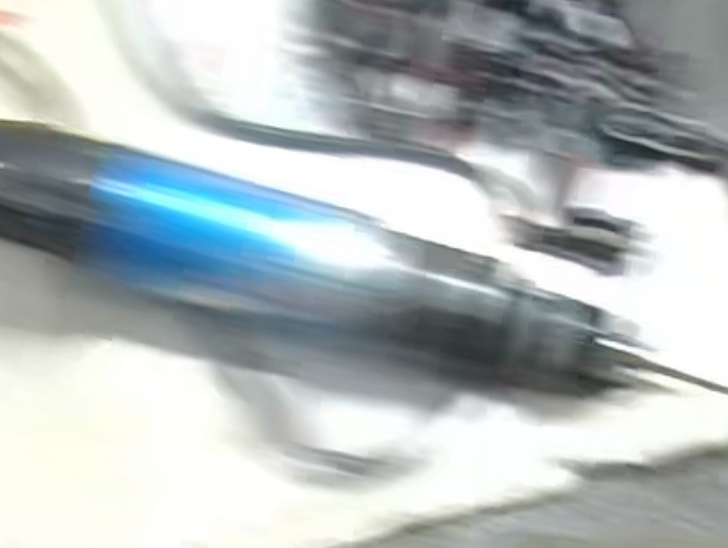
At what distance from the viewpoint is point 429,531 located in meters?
0.30

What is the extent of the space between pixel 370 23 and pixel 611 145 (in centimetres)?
8.8

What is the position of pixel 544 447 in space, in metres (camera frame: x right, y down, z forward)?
(0.052, 0.050, 0.309)

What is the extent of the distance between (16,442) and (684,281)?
0.680ft

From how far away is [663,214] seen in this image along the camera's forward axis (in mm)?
343

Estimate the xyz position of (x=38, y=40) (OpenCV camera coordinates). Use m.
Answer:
(-0.111, -0.080, 0.357)

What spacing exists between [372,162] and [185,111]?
0.211 ft

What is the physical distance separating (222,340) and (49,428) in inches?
2.23

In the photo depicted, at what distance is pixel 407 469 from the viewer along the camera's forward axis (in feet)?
1.01

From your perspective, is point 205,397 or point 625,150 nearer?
point 205,397

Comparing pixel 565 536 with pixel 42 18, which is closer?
pixel 565 536

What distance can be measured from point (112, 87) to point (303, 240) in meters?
0.10

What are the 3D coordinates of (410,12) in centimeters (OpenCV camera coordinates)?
(1.5, -8.6, 35.4)

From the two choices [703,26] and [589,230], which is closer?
[589,230]

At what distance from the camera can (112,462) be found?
0.30 meters

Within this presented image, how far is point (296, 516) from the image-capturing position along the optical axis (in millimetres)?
301

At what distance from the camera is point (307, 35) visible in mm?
354

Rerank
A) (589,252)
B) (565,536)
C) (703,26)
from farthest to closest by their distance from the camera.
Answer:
(703,26) → (589,252) → (565,536)

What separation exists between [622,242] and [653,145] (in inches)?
1.35

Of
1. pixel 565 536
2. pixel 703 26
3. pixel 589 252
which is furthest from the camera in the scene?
pixel 703 26

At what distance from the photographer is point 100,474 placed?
0.991 feet

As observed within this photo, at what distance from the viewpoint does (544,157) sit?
1.124 feet

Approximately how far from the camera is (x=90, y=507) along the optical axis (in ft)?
0.98
